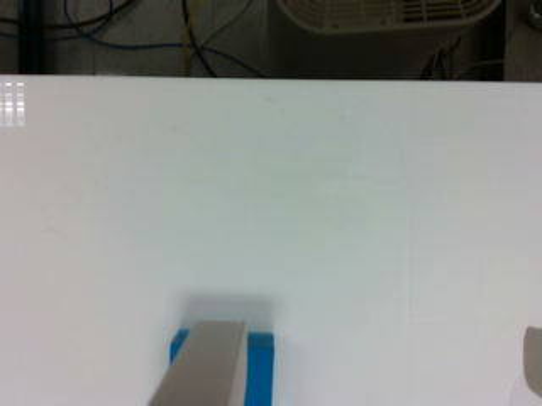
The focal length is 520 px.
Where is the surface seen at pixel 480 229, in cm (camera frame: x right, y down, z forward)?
(14.8, 2.0, 37.1)

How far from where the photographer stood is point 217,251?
371 millimetres

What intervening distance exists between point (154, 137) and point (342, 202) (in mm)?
141

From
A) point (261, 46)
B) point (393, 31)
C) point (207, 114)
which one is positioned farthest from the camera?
point (261, 46)

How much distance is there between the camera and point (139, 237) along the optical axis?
0.37 m

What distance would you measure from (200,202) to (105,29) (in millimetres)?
1113

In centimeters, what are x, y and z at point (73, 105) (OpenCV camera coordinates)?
(-13.9, -6.7, 36.6)

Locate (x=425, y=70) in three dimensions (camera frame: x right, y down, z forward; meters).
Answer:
(0.397, -0.341, 1.352)

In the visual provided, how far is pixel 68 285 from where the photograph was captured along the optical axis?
37.2cm

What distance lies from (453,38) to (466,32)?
44.1cm

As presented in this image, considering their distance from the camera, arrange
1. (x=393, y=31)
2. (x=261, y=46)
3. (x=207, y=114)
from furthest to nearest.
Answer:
(x=261, y=46) → (x=393, y=31) → (x=207, y=114)

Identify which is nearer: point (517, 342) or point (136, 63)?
point (517, 342)

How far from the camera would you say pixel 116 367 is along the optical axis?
14.77 inches

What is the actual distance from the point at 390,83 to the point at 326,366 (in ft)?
0.68

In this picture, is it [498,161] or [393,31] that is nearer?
[498,161]

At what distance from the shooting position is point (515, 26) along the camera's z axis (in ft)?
4.39

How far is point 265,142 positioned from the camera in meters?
0.37

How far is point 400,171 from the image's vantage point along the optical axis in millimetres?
369

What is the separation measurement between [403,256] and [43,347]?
0.871ft

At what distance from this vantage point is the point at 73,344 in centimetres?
37.4

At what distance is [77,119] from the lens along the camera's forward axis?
366 millimetres

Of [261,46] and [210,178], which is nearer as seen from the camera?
[210,178]

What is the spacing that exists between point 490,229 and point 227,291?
7.56 inches
